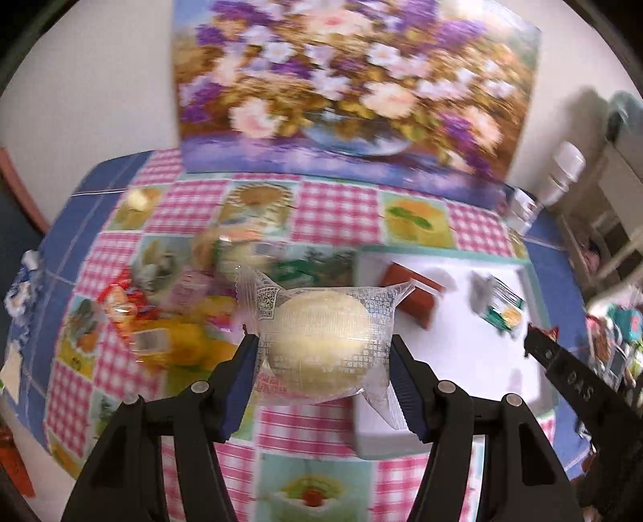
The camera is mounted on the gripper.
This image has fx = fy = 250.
Q: camera to pixel (152,373) distance pls
A: about 22.4 centimetres
Q: Say which is more distant from the camera: pixel (306,382) or pixel (416,116).
A: pixel (416,116)
Q: I need to know which of pixel (338,121) and pixel (262,166) is farther from the camera.
A: pixel (262,166)
Q: Please compare pixel (401,319) and pixel (350,357) and say which is nearer to the camera.
A: pixel (350,357)
